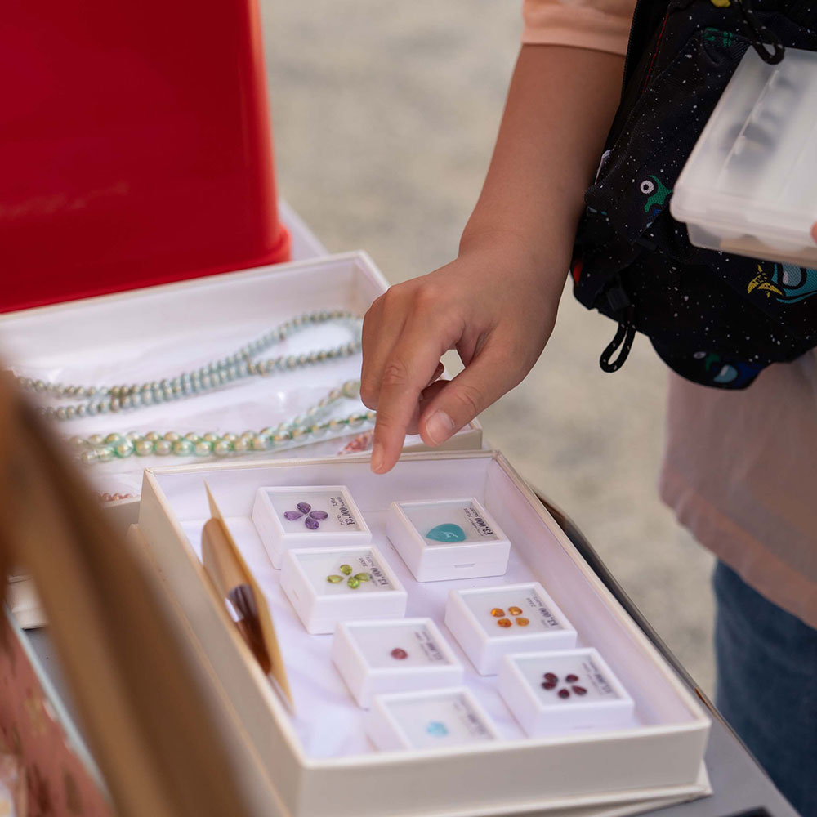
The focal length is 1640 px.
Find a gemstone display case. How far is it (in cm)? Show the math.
Location: (564, 691)
Edges: (498, 681), (632, 703)
Span in pixels = √((632 − 498)² + (703 − 681)²) = 136 px
Real span ≈ 5.8 cm
Distance = focal length × real span ÷ span in pixels = 1640 × 5.8 ÷ 136 = 69.9 cm
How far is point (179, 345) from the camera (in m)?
1.01
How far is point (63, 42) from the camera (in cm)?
91.2
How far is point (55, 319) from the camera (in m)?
0.96
